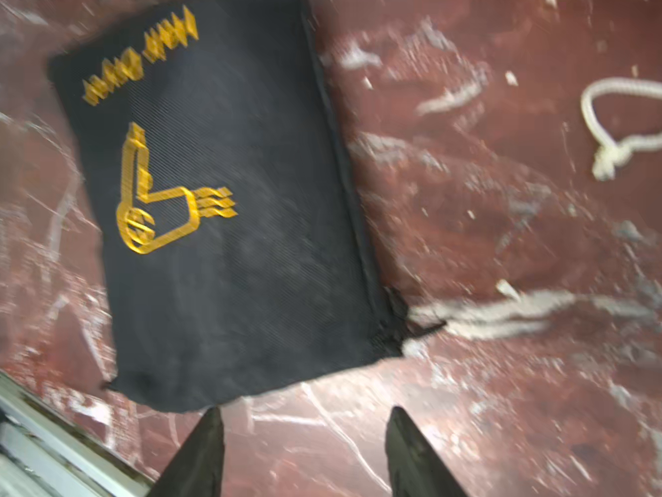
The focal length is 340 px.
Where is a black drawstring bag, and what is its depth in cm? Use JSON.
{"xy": [249, 301], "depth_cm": 17.6}
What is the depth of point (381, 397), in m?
0.195
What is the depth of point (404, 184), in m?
0.195
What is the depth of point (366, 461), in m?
0.196
